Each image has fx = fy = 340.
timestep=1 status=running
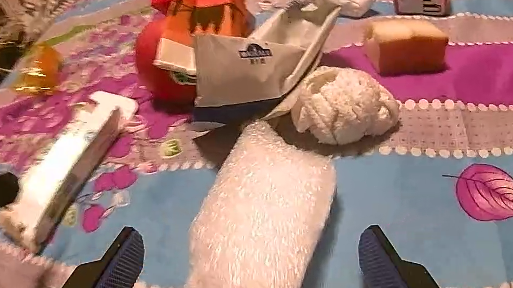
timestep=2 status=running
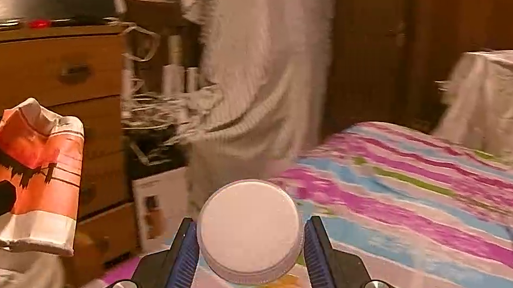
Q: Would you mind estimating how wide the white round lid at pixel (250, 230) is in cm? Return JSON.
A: {"result_cm": 3.7}
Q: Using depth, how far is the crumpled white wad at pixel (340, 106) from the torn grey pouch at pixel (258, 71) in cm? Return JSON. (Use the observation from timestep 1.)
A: {"result_cm": 4.3}
